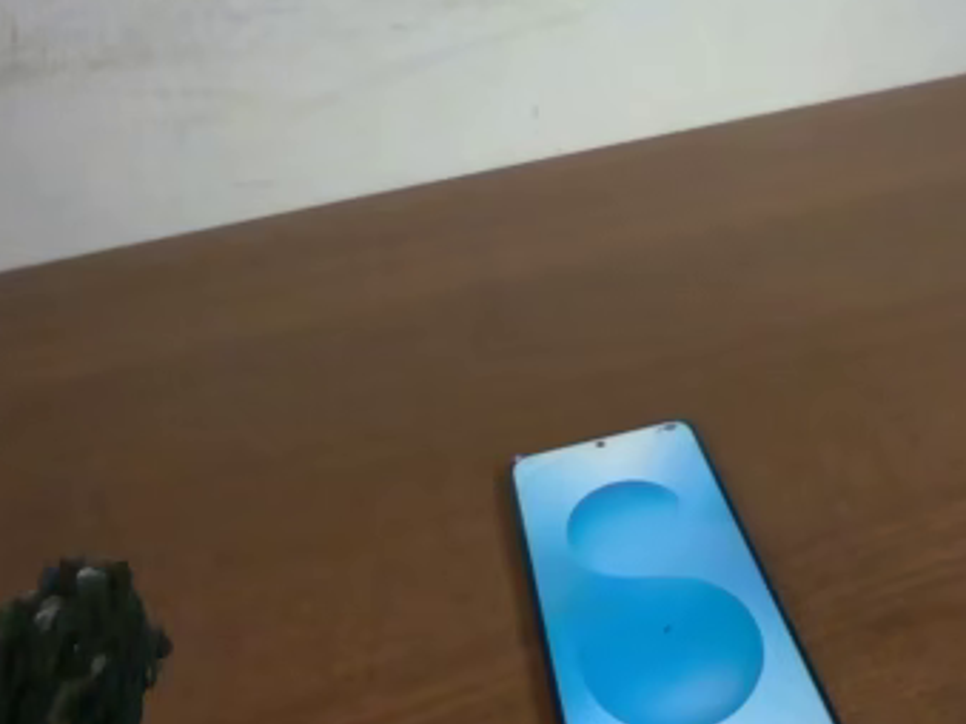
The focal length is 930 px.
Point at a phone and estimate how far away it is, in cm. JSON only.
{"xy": [688, 694], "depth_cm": 26.8}
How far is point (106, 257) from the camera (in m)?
0.58
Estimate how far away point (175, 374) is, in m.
0.46
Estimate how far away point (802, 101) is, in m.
0.67
